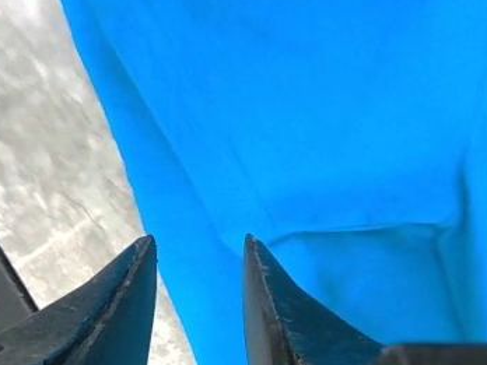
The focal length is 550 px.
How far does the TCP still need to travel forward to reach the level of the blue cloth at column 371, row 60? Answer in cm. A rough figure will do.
7
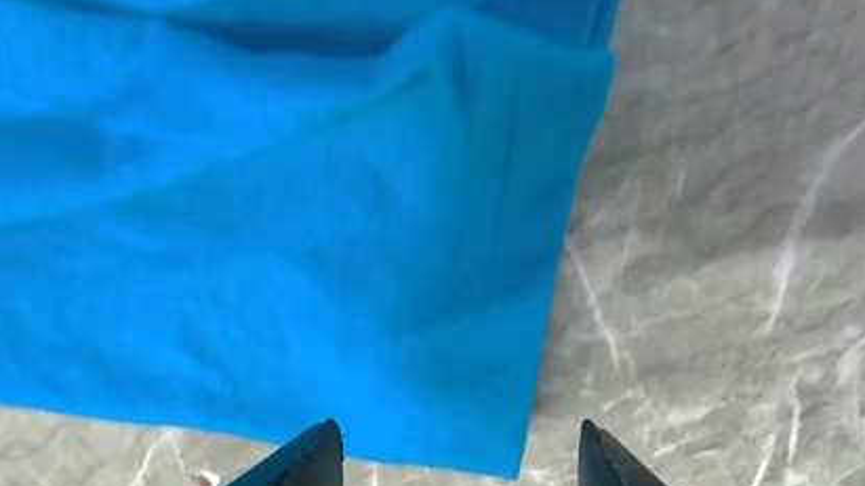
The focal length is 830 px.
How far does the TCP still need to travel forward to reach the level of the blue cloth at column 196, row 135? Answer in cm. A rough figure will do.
5
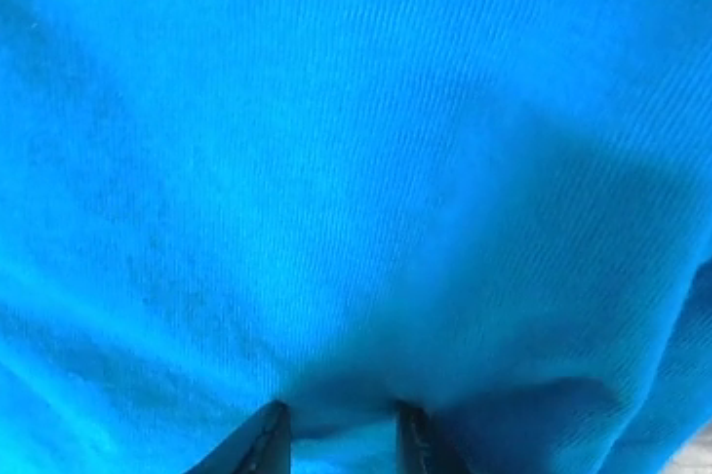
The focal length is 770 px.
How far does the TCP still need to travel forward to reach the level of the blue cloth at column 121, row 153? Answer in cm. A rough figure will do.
1
